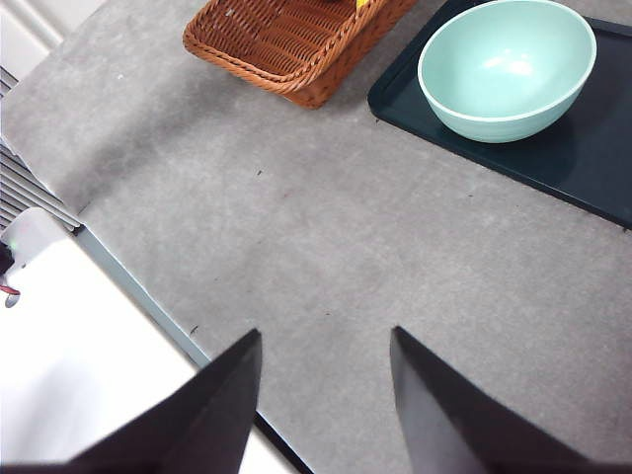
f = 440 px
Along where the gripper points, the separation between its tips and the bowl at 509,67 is 29.7 cm.
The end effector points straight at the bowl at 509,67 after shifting 15.5 cm right and 6.8 cm up.
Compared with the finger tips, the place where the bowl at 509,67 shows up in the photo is higher.
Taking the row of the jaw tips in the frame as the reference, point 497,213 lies above it.
